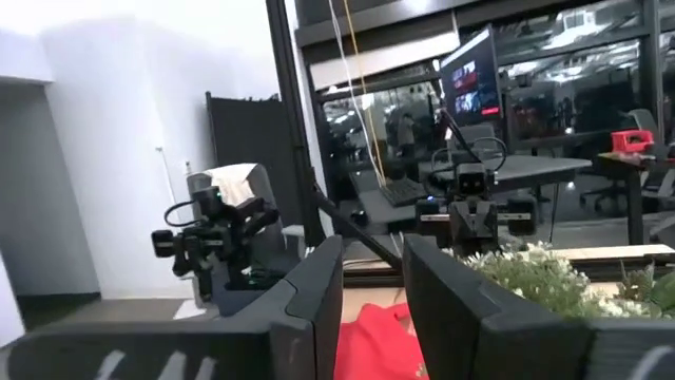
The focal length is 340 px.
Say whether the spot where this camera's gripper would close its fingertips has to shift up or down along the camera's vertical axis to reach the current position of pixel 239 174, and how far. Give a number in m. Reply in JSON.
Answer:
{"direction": "up", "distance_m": 0.112}

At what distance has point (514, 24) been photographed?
372.0cm

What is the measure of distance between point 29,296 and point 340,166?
3520mm

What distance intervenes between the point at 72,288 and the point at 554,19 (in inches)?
223.08

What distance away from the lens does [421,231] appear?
23.43 inches

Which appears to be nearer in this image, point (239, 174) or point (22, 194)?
point (239, 174)

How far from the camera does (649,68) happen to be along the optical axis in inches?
135.00

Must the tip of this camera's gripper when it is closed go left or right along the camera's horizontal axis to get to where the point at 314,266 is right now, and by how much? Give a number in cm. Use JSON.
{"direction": "left", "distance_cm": 1.8}

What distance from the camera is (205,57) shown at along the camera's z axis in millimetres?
3082

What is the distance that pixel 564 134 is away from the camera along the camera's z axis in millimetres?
3754

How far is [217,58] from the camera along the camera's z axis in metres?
3.19

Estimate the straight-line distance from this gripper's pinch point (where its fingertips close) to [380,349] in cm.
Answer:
47.3

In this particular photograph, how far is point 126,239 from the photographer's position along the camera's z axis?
3.04 metres

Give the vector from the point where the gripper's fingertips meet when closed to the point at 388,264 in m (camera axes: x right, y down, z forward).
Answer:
(0.091, 0.151, 0.679)

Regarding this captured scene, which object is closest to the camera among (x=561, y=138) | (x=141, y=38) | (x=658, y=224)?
(x=141, y=38)

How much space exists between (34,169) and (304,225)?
3.56 m

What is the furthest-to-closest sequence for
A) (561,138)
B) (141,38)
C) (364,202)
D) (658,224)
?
(561,138) > (658,224) > (141,38) > (364,202)

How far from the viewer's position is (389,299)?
0.72m

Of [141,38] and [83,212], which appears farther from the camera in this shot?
[83,212]

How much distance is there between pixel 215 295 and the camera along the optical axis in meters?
0.93

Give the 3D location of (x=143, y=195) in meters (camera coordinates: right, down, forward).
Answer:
(-1.706, 0.045, 2.894)

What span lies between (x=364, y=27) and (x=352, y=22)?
142 mm

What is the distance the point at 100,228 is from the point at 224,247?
300.4cm

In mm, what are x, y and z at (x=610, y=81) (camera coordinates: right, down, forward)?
(2769, -1133, 3531)

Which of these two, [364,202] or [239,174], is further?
[239,174]

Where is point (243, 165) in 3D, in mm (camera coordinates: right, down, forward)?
(-625, -156, 2113)

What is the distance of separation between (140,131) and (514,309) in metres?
3.24
